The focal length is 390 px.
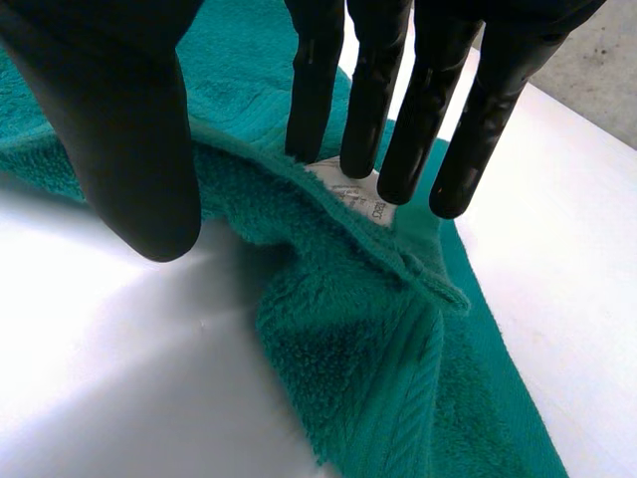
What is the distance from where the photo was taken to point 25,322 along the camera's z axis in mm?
135

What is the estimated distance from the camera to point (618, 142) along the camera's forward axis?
1.754 feet

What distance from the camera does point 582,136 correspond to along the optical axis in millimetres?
510

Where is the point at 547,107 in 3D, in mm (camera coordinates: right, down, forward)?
(323, -179, 540)

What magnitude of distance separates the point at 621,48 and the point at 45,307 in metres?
0.69

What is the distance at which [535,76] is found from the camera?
59.0cm

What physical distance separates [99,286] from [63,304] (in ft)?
0.04

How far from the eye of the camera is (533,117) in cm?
49.9

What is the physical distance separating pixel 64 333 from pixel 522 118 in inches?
20.46

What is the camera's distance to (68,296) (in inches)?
5.67

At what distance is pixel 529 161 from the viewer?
0.41 m

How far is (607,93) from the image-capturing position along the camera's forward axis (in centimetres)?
54.2

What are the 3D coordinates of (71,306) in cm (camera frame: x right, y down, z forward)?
(-8.9, 2.6, 14.2)

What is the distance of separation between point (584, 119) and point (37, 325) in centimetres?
66.6
